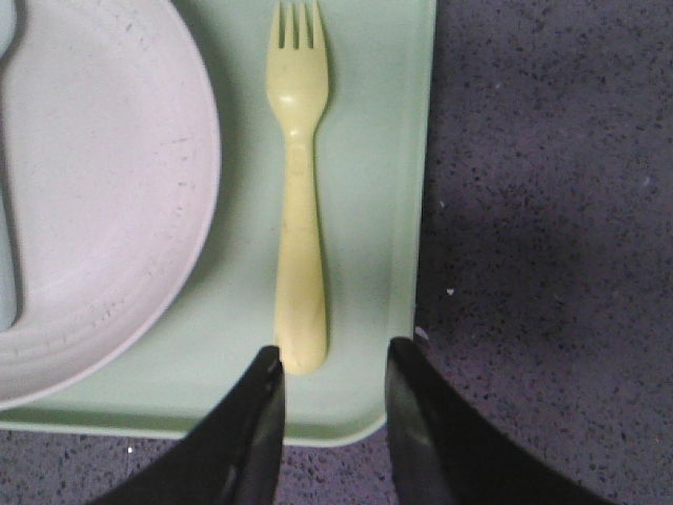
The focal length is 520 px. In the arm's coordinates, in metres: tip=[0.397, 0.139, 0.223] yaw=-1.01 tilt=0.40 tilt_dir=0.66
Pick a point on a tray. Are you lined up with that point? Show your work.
Tray: at (155, 391)
Going straight down, the gripper lands at: (354, 324)
Error right in the image ≈ -0.085 m
Error up in the image ≈ -0.027 m
Image right, in the arm's axes = (cos(yaw), sin(yaw)) = (cos(-1.01), sin(-1.01)) = (0.532, -0.847)
Image up, in the arm's axes = (-sin(yaw), cos(yaw)) = (0.847, 0.532)
Move = error right × image right + error up × image up = -0.085 × (0.532, -0.847) + (-0.027) × (0.847, 0.532) = (-0.068, 0.058) m
Goal = tip + move = (0.397, 0.139) + (-0.068, 0.058) = (0.329, 0.197) m
Length of the move = √((-0.068)² + 0.058²) = 0.089 m
Lined up (within 0.02 m)? 0.089 ≥ 0.02, so no
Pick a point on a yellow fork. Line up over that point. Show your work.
Yellow fork: at (298, 83)
Going straight down, the gripper lands at: (354, 324)
Error right in the image ≈ -0.022 m
Error up in the image ≈ 0.101 m
Image right, in the arm's axes = (cos(yaw), sin(yaw)) = (cos(-1.01), sin(-1.01)) = (0.532, -0.847)
Image up, in the arm's axes = (-sin(yaw), cos(yaw)) = (0.847, 0.532)
Move = error right × image right + error up × image up = -0.022 × (0.532, -0.847) + 0.101 × (0.847, 0.532) = (0.074, 0.072) m
Goal = tip + move = (0.397, 0.139) + (0.074, 0.072) = (0.471, 0.211) m
Length of the move = √(0.074² + 0.072²) = 0.103 m
Lined up already (within 0.02 m)? 0.103 ≥ 0.02, so no
